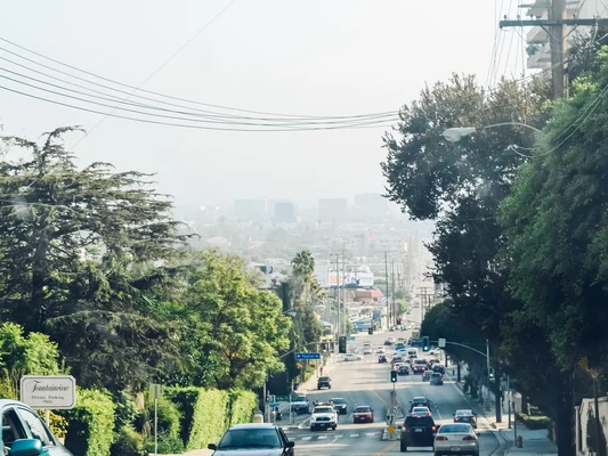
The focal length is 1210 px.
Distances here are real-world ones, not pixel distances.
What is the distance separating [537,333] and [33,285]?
18849 mm

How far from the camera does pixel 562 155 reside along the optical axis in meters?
26.9

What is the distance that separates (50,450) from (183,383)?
51.7m

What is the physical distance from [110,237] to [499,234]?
14927 mm

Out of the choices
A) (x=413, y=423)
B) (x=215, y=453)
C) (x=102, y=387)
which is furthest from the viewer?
(x=413, y=423)

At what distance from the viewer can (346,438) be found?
6934cm

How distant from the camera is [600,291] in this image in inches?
1068

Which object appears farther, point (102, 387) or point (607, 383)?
point (102, 387)

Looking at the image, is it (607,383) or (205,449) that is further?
(205,449)

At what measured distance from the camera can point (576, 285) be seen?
2653 centimetres

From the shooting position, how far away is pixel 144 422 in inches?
1966

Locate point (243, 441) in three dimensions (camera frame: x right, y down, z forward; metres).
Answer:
(-1.24, 4.40, 24.88)

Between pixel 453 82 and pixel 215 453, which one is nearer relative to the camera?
pixel 215 453

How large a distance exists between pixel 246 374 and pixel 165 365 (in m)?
29.5

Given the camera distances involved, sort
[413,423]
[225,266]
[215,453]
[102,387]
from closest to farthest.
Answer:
[215,453]
[102,387]
[413,423]
[225,266]

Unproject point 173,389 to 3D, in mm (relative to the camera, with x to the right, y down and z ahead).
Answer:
(-5881, 7299, 54689)

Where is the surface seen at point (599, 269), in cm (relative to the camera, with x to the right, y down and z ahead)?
(580, 82, 2383)

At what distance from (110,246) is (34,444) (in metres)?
36.8

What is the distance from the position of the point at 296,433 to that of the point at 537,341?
126 ft

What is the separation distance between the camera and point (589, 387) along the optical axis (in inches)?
1791

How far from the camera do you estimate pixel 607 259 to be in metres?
23.4

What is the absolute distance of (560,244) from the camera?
1029 inches

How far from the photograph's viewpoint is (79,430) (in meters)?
35.2
